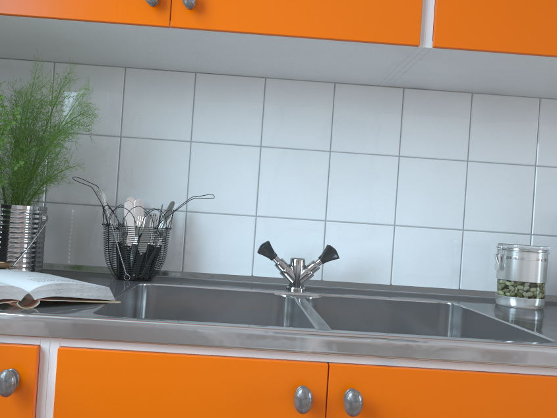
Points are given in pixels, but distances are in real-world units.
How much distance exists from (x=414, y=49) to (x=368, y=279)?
24.2 inches

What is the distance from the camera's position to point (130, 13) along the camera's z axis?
1.19 m

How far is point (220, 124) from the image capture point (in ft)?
5.11

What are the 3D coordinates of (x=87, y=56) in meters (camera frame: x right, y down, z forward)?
(-0.48, -0.38, 1.46)

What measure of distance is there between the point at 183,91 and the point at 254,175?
0.29 meters

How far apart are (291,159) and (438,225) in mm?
436

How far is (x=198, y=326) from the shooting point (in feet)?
2.89

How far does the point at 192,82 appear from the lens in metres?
1.55

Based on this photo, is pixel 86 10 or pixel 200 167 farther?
pixel 200 167

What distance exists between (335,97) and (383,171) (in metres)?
0.24

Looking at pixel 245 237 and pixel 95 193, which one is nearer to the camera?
pixel 95 193

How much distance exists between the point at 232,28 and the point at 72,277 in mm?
687

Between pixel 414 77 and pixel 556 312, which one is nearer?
pixel 556 312

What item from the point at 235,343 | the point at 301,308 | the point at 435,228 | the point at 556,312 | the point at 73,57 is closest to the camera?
the point at 235,343

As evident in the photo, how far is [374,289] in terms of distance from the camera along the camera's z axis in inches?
61.7

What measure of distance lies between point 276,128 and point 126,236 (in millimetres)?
485

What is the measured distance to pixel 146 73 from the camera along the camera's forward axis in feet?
5.08

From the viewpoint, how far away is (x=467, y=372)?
2.98 feet

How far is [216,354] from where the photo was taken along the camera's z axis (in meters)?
0.89

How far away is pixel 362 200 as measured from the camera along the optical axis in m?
1.58

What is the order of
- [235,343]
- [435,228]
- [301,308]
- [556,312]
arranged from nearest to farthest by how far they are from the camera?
[235,343], [301,308], [556,312], [435,228]

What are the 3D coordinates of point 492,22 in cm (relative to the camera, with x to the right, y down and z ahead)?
(44, -39, 124)

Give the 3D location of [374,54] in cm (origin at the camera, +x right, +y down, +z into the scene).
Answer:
(21, -34, 131)
